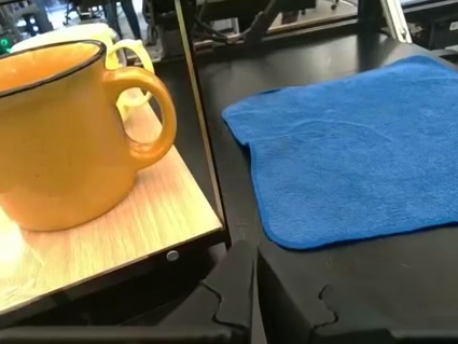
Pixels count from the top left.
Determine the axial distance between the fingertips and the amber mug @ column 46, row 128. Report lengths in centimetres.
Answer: 9.3 centimetres
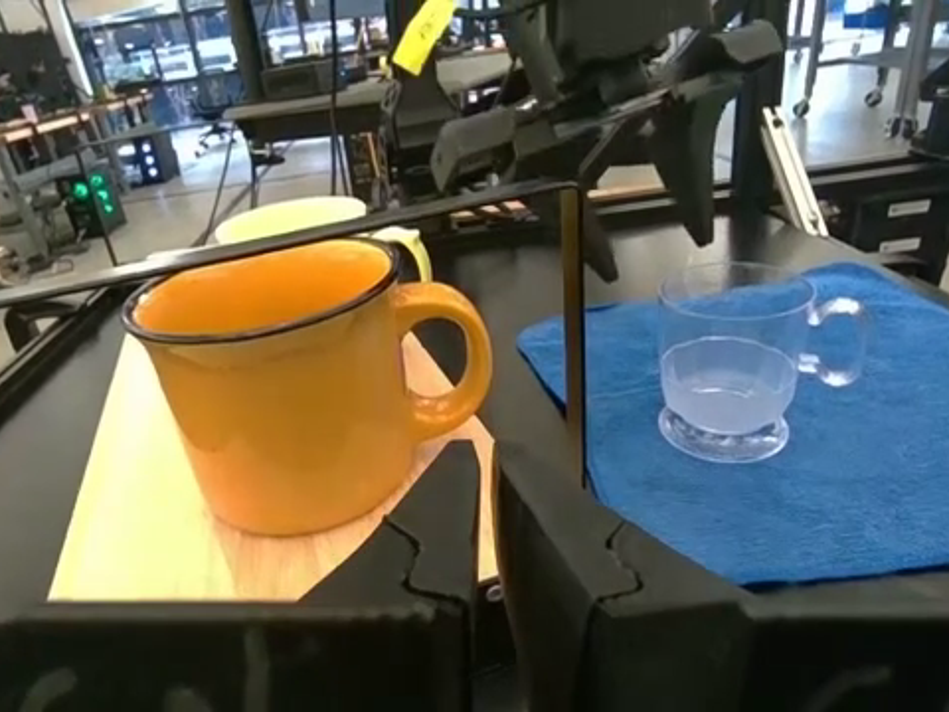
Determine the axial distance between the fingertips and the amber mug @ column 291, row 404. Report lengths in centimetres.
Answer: 11.2 centimetres
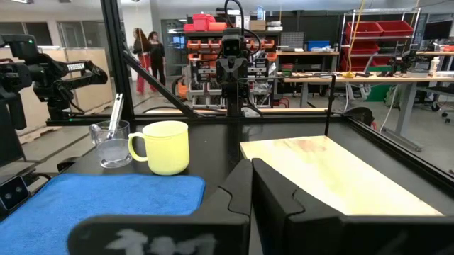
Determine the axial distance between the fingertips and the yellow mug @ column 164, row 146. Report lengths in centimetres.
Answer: 28.3 centimetres
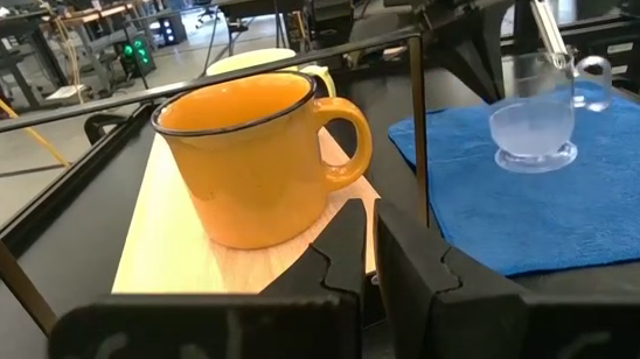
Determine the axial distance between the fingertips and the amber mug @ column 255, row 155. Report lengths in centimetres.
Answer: 11.0 centimetres
